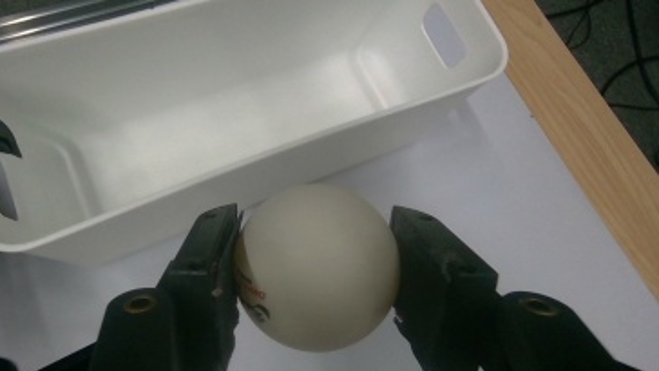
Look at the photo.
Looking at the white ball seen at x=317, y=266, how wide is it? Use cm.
Around 3.5 centimeters.

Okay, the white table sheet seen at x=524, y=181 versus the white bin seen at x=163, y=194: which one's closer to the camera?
The white bin.

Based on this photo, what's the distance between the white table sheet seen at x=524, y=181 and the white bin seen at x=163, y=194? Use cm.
Around 27.7 centimeters.

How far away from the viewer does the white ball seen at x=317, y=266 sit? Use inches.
Around 3.2 inches.

